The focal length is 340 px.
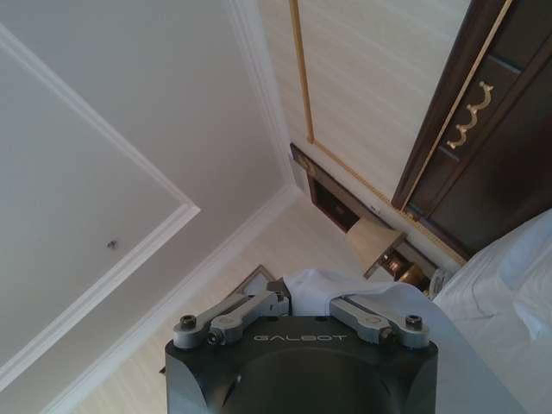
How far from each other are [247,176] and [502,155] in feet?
8.02

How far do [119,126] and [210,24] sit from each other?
2.564ft

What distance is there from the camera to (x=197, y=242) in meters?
3.53

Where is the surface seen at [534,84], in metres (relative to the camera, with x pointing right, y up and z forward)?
(0.683, 0.324, 0.873)

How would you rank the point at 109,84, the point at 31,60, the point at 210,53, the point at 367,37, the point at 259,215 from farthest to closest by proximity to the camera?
the point at 259,215
the point at 210,53
the point at 109,84
the point at 31,60
the point at 367,37

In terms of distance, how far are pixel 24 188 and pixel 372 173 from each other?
6.765 feet

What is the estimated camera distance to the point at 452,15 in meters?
0.95

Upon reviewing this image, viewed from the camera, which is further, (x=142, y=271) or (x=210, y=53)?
(x=142, y=271)

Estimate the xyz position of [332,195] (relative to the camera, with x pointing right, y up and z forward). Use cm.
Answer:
(63.2, 14.4, 354.1)

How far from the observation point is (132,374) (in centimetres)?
367.5

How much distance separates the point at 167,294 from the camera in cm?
383.4

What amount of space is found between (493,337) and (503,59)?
0.76 meters

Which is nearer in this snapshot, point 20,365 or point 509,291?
point 509,291

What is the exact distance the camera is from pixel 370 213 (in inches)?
104.34

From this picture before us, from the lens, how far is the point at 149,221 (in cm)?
293.1

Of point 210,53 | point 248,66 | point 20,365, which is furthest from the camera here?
point 20,365

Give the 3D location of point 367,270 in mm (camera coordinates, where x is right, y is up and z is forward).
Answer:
(670, -429, 2360)

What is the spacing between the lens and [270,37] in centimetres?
189.5

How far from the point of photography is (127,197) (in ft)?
8.35

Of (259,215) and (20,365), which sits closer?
(20,365)

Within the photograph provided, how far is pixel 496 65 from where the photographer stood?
90.9 centimetres

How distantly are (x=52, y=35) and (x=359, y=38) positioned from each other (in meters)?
1.28

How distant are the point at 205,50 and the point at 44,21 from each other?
2.807 ft
